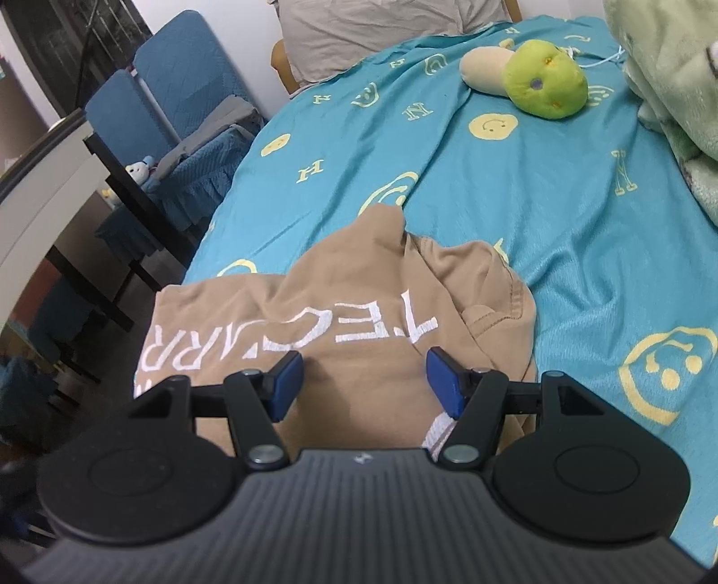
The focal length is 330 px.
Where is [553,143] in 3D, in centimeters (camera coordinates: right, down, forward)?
(20.3, -14.6, 29.8)

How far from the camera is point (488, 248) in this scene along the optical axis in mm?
200

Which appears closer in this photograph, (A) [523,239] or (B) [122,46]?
(A) [523,239]

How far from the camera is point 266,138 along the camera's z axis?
64.0 cm

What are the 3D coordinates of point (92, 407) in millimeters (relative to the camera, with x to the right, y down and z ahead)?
(-1131, 535, 967)

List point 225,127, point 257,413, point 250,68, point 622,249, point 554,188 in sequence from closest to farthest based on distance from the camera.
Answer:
point 257,413, point 622,249, point 554,188, point 225,127, point 250,68

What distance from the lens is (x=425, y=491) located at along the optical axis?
0.153 ft

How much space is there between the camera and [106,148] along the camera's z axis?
58.4 centimetres

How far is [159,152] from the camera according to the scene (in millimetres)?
1172

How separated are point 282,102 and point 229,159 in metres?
0.386

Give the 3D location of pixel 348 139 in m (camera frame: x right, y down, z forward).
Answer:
(-0.023, -0.199, 0.450)

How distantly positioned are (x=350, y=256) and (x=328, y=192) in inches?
7.87

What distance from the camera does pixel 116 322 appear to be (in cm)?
118.5

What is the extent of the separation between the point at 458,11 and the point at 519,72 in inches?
23.18

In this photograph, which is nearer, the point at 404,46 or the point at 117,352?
the point at 404,46

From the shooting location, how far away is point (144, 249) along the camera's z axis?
43.65 inches

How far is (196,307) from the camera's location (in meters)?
0.214

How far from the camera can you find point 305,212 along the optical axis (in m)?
0.367

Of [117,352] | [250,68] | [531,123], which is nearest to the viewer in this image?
[531,123]

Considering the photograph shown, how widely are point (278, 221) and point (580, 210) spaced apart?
0.317 metres

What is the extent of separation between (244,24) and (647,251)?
129.7cm

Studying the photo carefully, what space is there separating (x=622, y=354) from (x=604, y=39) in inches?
29.86
